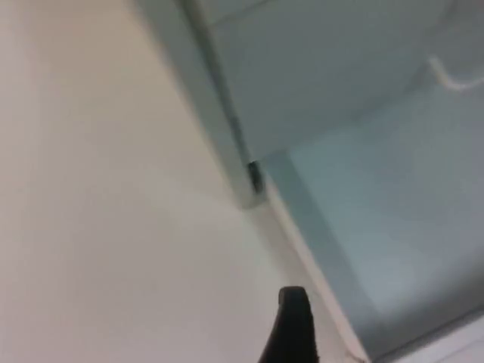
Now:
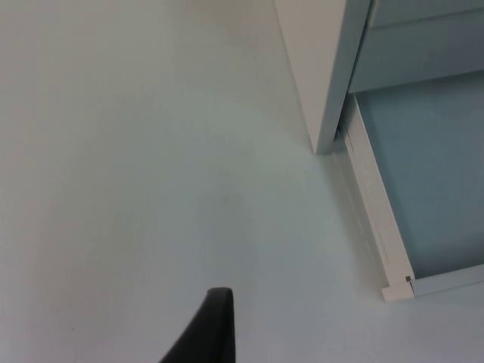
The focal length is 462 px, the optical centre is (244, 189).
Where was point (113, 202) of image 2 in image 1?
[22, 321]
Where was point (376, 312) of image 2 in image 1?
out of view
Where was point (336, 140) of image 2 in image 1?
[259, 192]
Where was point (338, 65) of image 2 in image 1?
[219, 150]
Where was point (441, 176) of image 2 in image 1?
[379, 205]
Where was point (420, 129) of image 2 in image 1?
[346, 155]
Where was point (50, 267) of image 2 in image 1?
out of view
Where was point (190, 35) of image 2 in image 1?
[70, 93]
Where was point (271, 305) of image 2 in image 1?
out of view
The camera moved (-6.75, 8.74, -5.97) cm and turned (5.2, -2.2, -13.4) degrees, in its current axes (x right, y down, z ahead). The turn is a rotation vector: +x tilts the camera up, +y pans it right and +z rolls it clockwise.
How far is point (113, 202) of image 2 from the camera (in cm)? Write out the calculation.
In image 1: (22, 321)
Lens distortion: small
With the camera's turn undone = (22, 321) rotated by (-5.2, 2.2, 13.4) degrees = (9, 310)
Disparity in y = 310 − 202 = 108 px
Pixels from centre = 310 − 189 = 121 px
Depth = (focal length × move down − pixels from centre × move ahead) / disparity = (462 × 8.74 − 121 × (-5.97)) / 108 = (4037.88 − (-722.37)) / 108 = 4760.25 / 108 = 44.1 cm
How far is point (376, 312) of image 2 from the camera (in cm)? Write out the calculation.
In image 1: out of view, so can't triangulate
Depth ≈ 39.2 cm
